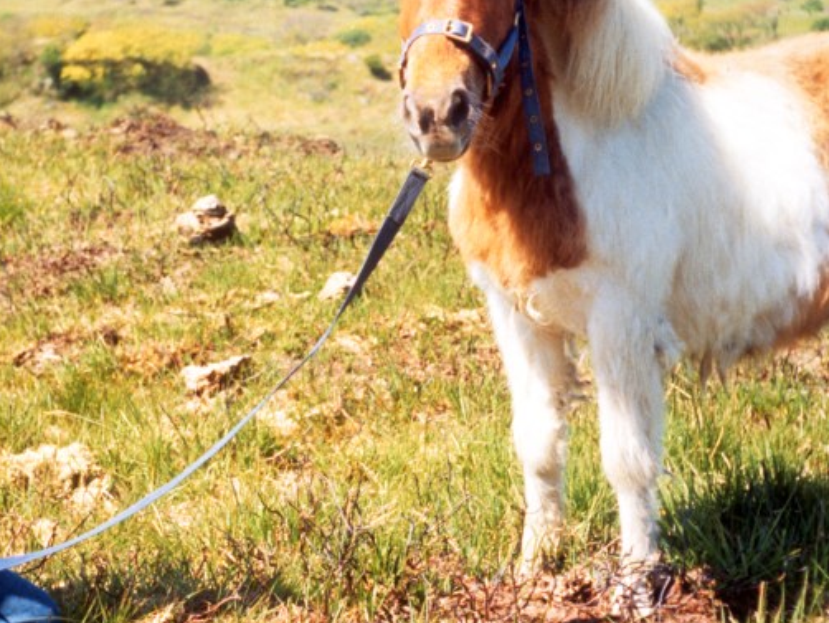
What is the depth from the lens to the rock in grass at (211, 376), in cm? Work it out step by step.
Edges: (182, 381), (249, 367)
Actual span parallel to the image plane ~ 31.8 cm
Apparent span = sqrt((249 - 182)**2 + (381 - 367)**2) = 68 px
Focal length ~ 1020 px
Distance = focal length * actual span / apparent span = 1020 * 31.8 / 68 = 477.0 cm
